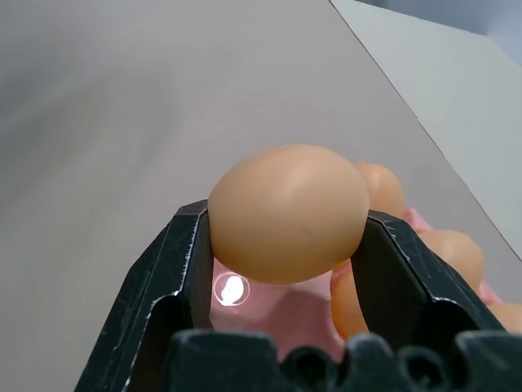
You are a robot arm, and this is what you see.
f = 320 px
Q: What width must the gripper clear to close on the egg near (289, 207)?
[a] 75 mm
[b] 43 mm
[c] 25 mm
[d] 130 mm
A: b
